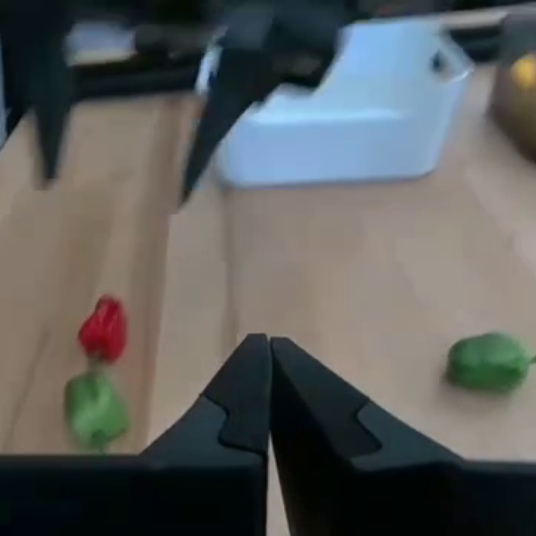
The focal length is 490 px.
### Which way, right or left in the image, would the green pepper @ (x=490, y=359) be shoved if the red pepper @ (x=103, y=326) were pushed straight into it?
right

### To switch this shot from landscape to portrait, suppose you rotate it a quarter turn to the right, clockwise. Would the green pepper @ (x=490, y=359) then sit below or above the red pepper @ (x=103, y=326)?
below

